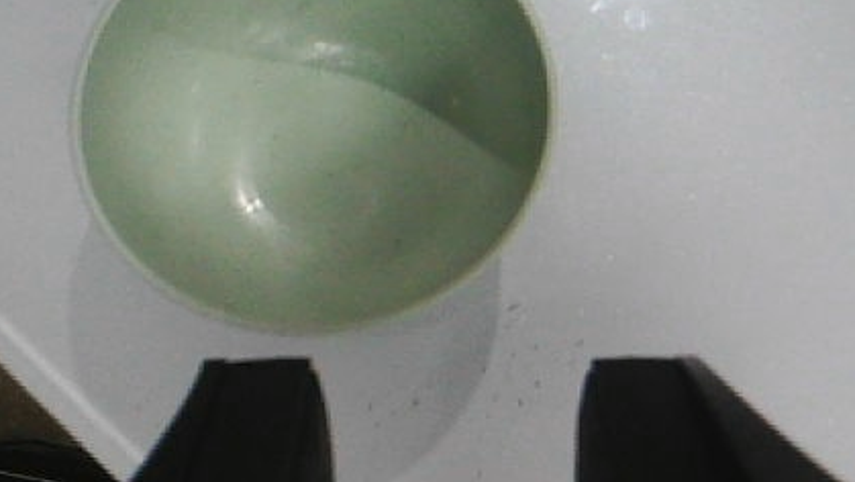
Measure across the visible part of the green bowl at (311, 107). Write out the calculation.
Actual size ≈ 12.9 cm
Edge pixels: (76, 114), (547, 114)
Apparent size = 547 - 76 = 471 px
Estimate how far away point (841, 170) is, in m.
0.334
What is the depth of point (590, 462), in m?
0.102
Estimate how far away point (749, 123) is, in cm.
34.0
